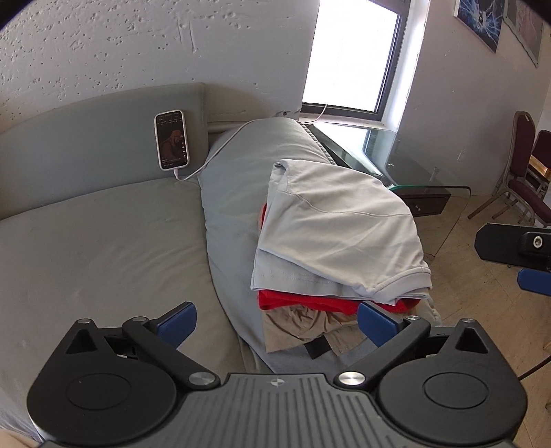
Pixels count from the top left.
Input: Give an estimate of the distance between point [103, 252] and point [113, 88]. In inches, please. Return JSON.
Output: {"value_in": 20.6}
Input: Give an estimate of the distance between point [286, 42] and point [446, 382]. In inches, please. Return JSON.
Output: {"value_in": 34.9}
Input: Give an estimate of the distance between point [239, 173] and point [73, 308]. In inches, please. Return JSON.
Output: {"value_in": 17.1}
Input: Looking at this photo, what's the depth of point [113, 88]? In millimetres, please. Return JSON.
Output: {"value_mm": 545}
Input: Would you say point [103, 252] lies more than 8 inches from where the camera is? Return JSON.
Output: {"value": true}
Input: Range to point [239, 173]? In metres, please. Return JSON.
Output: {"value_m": 0.548}
